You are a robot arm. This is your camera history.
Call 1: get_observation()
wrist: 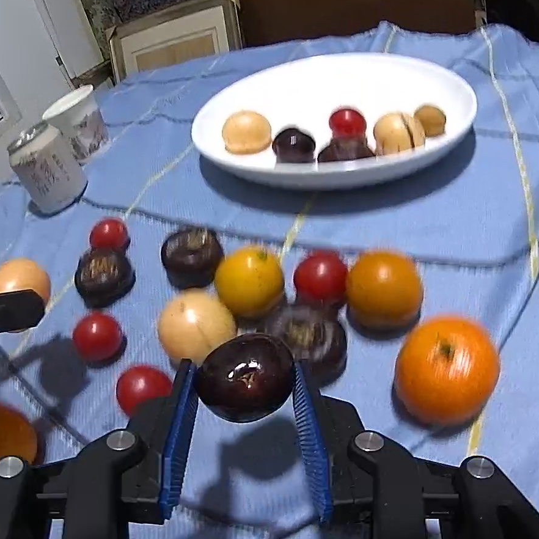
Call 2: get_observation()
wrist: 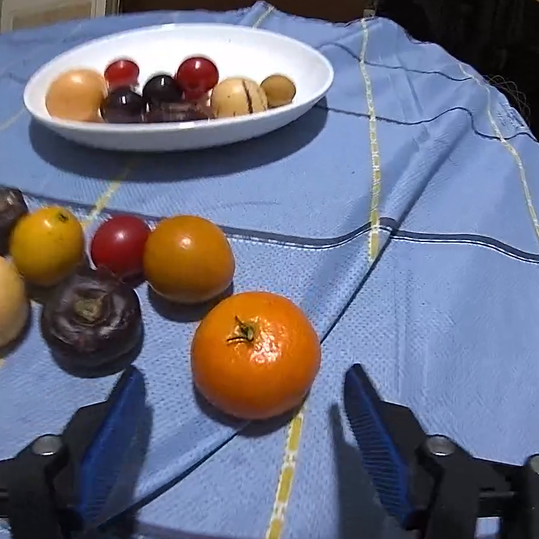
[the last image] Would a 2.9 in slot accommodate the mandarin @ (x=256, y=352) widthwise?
yes
